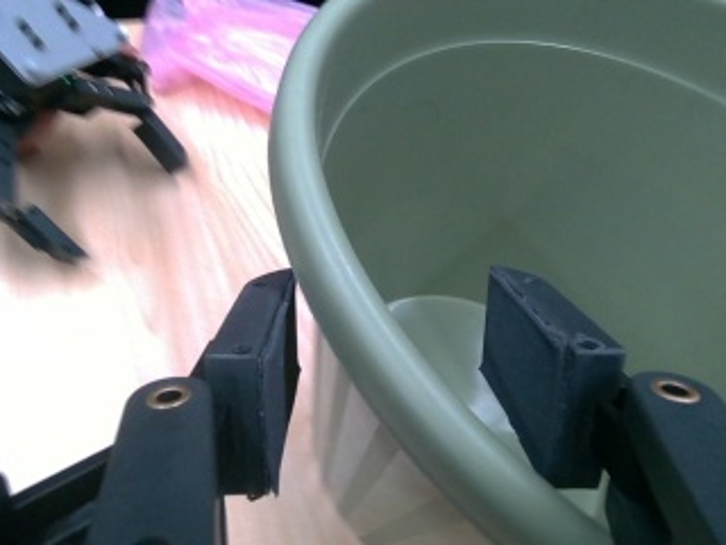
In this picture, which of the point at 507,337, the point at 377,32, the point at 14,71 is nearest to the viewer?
the point at 507,337

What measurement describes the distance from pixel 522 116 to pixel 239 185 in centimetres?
21.0

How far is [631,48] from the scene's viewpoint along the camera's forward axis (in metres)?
0.202

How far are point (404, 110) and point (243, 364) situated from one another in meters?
0.148

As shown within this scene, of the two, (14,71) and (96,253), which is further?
(96,253)

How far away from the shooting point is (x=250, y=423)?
72 millimetres

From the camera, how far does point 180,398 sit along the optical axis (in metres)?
0.065

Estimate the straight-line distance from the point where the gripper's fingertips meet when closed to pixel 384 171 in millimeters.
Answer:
101

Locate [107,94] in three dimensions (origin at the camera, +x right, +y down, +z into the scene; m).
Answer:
(-0.158, -0.111, 0.301)

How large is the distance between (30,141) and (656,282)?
0.372 meters

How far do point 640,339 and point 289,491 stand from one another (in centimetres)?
18.2

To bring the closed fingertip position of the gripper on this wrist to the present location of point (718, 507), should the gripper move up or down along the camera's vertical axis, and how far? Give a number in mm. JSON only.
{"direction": "down", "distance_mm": 17}

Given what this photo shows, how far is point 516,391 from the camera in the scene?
89 millimetres

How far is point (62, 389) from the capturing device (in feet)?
0.821

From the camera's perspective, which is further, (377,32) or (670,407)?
(377,32)

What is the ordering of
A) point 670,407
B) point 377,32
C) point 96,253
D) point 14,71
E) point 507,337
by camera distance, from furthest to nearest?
point 96,253 → point 14,71 → point 377,32 → point 507,337 → point 670,407

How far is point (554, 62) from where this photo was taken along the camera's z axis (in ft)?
0.674

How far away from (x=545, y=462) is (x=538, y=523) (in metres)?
0.017

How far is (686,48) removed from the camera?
7.72 inches

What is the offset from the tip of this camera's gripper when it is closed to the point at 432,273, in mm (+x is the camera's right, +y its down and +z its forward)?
(28, -6, 135)

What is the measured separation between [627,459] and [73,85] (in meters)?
0.328

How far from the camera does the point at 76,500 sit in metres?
0.061

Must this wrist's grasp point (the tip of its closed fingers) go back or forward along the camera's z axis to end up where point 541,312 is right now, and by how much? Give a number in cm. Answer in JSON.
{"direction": "back", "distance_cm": 2.9}

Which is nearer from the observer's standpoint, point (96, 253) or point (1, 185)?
point (1, 185)

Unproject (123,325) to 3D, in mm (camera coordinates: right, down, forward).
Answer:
(-136, 30, 276)

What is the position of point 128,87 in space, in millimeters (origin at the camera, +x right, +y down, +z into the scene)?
(-158, -124, 326)

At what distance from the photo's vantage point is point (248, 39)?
1.424 ft
